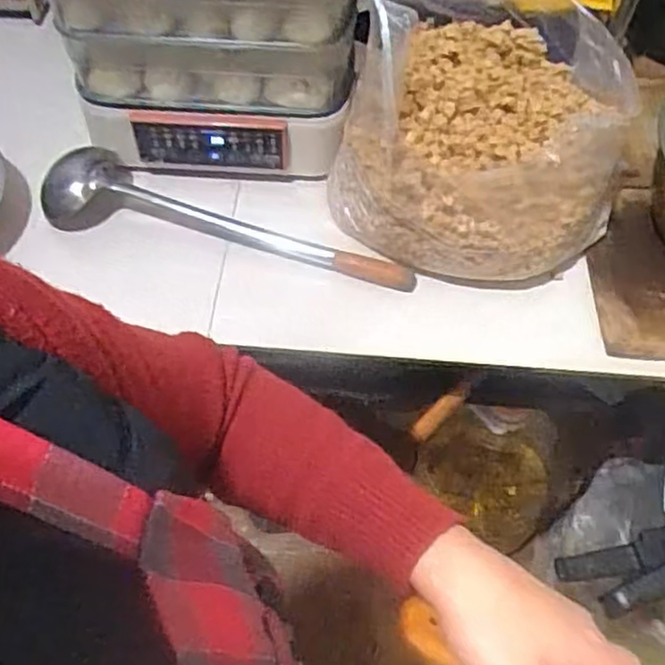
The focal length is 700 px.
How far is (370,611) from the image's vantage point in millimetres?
1426

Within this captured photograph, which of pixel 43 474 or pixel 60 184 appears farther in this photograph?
pixel 60 184

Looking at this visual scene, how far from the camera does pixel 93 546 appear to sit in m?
0.25

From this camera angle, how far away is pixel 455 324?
0.88 metres

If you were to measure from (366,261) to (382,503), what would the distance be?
1.654ft

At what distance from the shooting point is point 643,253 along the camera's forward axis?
35.50 inches

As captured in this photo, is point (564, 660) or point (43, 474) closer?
point (43, 474)

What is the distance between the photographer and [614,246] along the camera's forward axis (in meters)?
0.92

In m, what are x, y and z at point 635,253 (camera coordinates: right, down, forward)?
(0.393, -0.102, 0.907)

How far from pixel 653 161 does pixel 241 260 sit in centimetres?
57.9

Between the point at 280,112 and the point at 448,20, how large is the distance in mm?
259

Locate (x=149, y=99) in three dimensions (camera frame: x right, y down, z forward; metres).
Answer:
(-0.236, -0.300, 0.903)

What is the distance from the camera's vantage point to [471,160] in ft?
2.61

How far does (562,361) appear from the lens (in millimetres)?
827

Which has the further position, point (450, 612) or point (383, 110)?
point (383, 110)

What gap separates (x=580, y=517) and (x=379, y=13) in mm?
814

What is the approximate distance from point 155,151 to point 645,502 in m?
0.90

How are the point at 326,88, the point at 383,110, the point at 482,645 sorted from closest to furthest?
the point at 482,645, the point at 383,110, the point at 326,88

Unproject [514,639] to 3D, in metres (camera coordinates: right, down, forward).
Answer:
(0.094, 0.159, 0.363)

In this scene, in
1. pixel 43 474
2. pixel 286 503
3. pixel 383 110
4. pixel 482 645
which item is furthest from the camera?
pixel 383 110

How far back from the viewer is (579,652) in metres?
0.36

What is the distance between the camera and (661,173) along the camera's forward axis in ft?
3.15

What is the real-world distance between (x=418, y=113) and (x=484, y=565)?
573 mm
